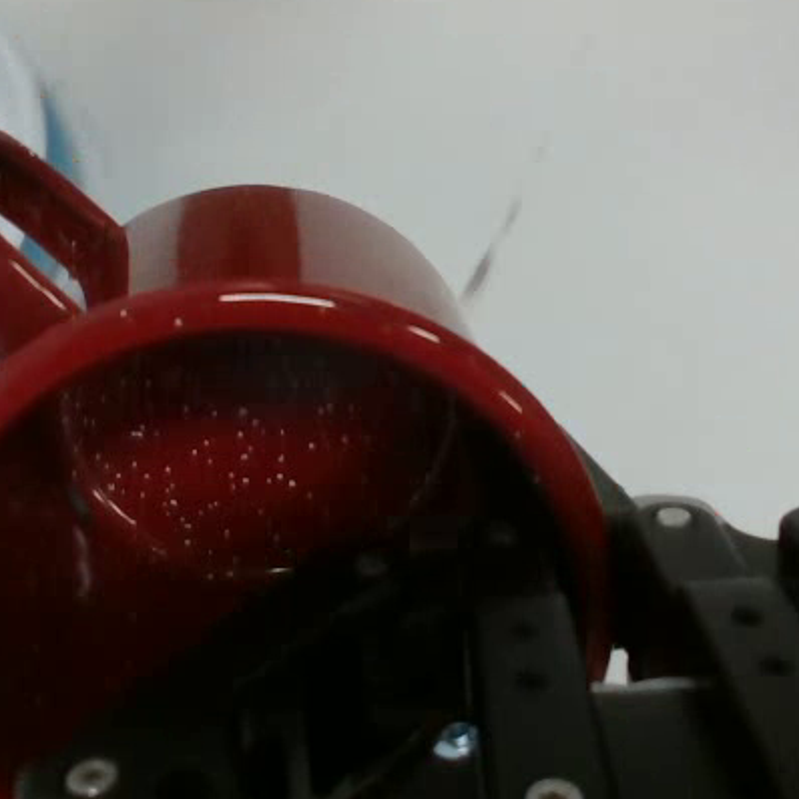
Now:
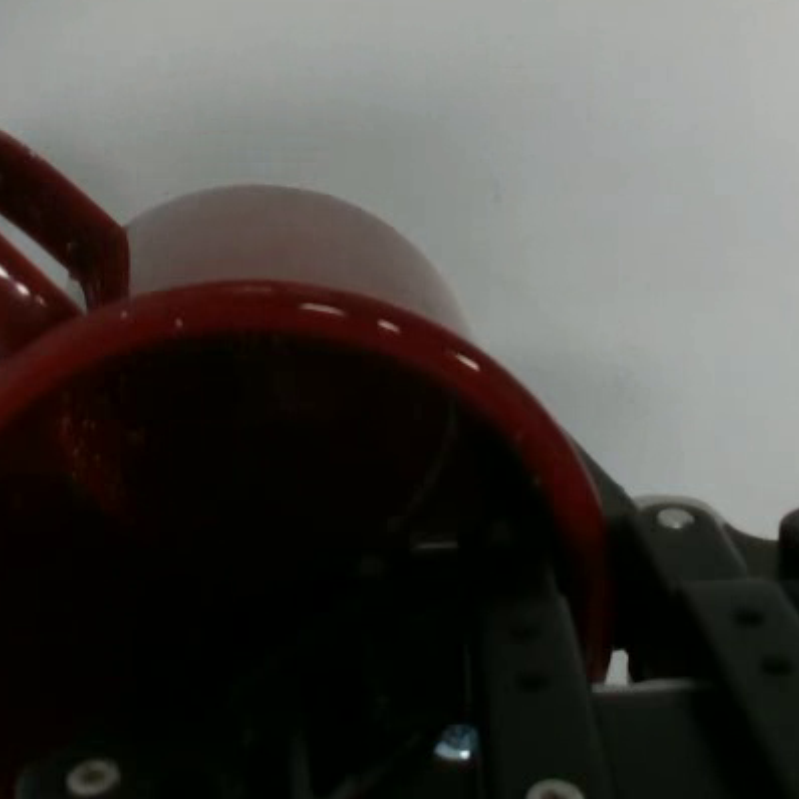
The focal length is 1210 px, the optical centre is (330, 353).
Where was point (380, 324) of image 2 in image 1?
moved
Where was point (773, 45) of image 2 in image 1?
[573, 397]
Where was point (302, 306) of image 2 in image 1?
moved
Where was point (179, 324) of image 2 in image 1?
moved
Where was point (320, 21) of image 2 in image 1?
hidden
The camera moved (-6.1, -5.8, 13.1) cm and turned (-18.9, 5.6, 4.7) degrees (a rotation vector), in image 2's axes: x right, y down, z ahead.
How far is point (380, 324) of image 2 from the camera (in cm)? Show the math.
Same point in image 1: it moved, so can't triangulate
Depth ~ 14.3 cm
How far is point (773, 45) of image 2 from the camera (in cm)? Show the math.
Same point in image 1: (573, 397)
Lens distortion: small
Corrected for the turn = (573, 397) rotated by (18.9, -5.6, -4.7) degrees = (445, -26)
Disparity in x = 445 - 773 = -328 px
Pixels from centre = 445 - 330 = 115 px
Depth = (focal length * move right - pixels from centre * move ahead) / disparity = (1210 * (-6.1) - 115 * 13.1) / (-328) = (-7381 - 1506.5) / (-328) = -8887.5 / (-328) = 27.1 cm
